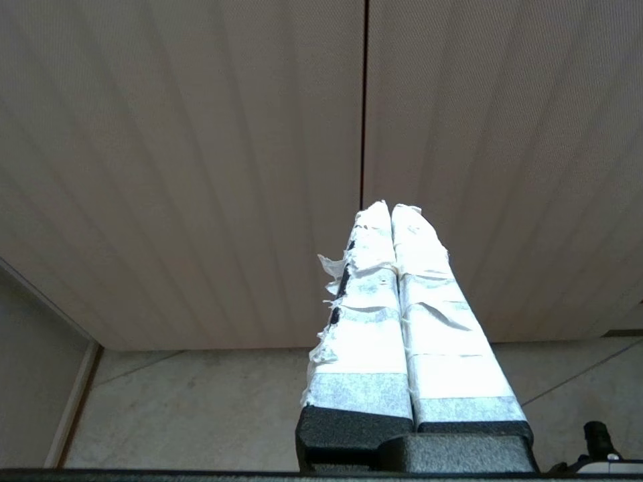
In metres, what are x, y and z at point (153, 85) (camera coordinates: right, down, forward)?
(-0.125, -0.116, 0.336)

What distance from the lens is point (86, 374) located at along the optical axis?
2.507 feet

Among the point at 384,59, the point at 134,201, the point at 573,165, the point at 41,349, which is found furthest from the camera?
the point at 41,349

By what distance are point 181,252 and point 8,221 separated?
17.3cm

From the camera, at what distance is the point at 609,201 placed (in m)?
0.430

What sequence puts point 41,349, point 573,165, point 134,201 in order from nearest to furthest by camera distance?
point 573,165 < point 134,201 < point 41,349

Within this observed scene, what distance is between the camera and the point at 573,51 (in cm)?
30.1

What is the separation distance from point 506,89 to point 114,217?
0.392 meters

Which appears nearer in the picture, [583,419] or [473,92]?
[473,92]

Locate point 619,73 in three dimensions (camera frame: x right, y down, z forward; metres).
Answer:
(0.225, -0.127, 0.314)

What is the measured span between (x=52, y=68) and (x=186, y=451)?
58.8cm

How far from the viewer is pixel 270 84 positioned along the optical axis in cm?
33.1

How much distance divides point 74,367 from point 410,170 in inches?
26.01

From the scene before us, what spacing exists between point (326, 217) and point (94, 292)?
0.346m

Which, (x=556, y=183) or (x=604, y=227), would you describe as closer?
(x=556, y=183)

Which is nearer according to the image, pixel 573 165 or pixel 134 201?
pixel 573 165

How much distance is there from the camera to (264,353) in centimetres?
79.4

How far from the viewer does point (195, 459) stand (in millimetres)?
694

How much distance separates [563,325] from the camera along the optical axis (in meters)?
0.668

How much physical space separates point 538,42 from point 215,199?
0.309 metres

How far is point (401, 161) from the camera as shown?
0.392m

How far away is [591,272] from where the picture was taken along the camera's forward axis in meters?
0.541

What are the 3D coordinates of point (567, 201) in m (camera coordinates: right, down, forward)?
(0.254, -0.041, 0.431)
